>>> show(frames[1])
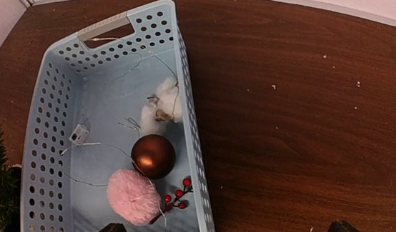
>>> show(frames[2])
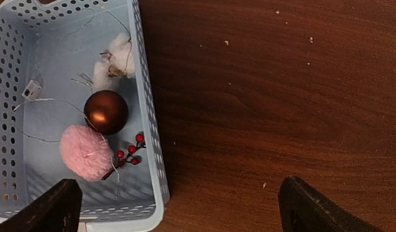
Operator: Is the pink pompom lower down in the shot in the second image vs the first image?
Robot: No
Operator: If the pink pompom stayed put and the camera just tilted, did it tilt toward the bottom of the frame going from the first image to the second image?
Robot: Yes
